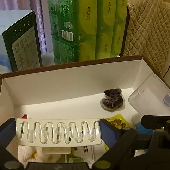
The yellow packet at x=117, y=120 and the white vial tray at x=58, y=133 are 0.247 m apart.
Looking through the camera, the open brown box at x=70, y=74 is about 0.339 m away.
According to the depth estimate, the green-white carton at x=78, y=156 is 0.270 m from the camera.
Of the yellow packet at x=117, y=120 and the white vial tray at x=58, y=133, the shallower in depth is the white vial tray.
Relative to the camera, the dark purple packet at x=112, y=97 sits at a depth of 0.381 m.
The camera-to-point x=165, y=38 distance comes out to 0.731 m.
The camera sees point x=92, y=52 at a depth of 0.415 m.
